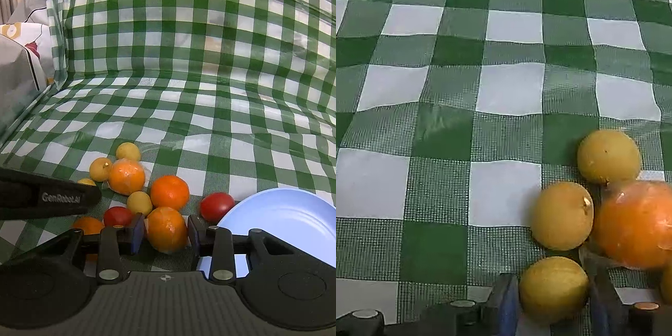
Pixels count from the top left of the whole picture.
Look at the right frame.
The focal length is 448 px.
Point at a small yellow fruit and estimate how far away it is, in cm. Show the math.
Pixel: (553, 289)
Endpoints: (545, 258), (562, 320)
Size in the image = sqrt((562 - 545)^2 + (320 - 258)^2) = 64 px
Physical size ≈ 2.3 cm
Distance from the camera = focal length * physical size / size in the image = 448 * 2.3 / 64 = 16.1 cm
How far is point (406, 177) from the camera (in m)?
0.187
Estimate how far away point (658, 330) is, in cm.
9.0
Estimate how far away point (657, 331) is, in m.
0.089
